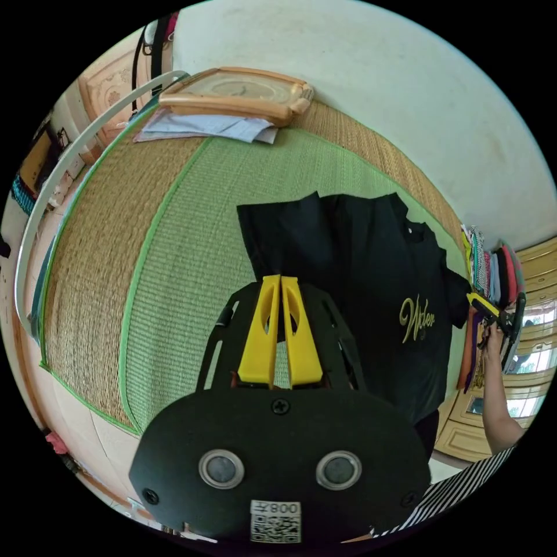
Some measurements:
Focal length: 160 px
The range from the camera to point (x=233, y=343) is 74 mm.
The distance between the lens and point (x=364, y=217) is 266 mm.
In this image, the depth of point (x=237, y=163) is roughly 220 mm.
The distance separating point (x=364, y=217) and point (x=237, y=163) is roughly 241 mm.
